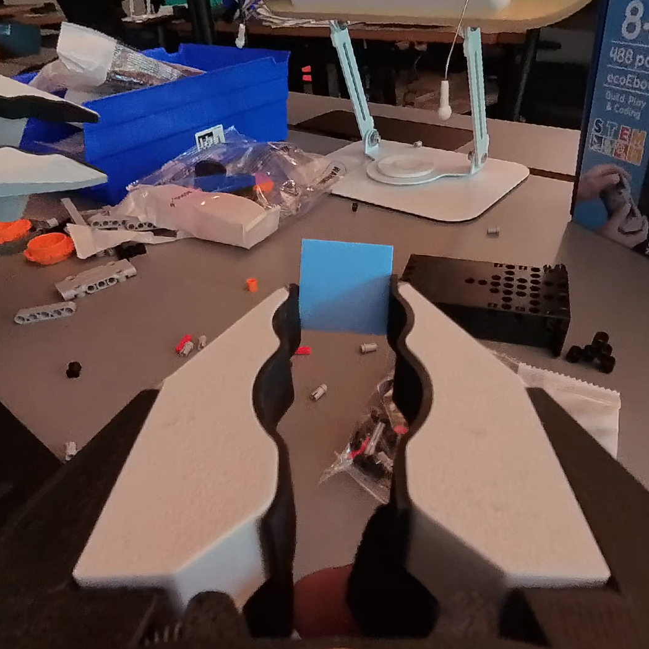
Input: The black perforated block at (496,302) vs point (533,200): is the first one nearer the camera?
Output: Yes
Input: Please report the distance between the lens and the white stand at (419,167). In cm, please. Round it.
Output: I'd estimate 53 cm.
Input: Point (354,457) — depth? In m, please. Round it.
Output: I'd estimate 0.23 m.
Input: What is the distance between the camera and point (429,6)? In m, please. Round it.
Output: About 0.39 m.
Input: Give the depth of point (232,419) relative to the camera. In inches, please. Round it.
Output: I'd say 3 in.
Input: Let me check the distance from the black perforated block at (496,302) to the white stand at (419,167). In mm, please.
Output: Approximately 274 mm.
